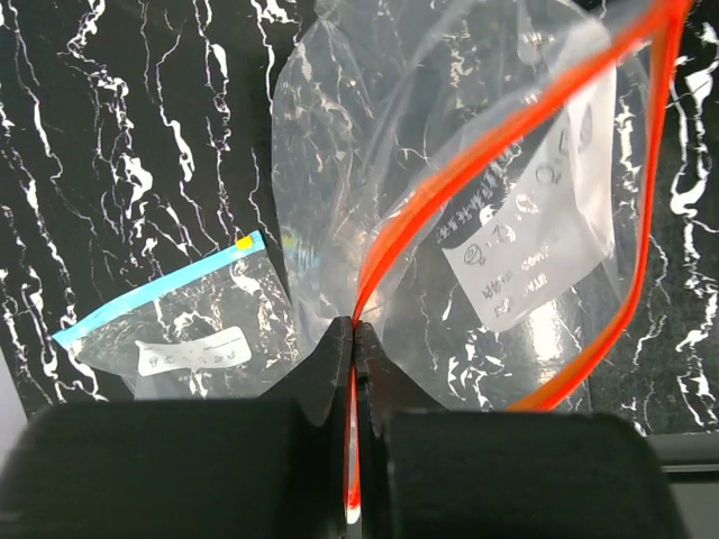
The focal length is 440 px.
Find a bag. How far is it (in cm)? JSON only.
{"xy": [465, 145], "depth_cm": 32.9}
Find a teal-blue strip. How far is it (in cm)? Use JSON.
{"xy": [148, 292], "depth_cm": 41.3}
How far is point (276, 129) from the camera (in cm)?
35.7
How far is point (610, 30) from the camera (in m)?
0.291
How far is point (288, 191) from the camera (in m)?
0.365
